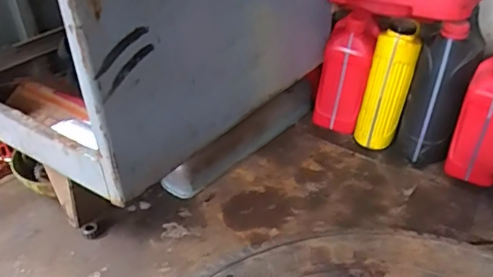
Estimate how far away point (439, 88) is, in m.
1.00
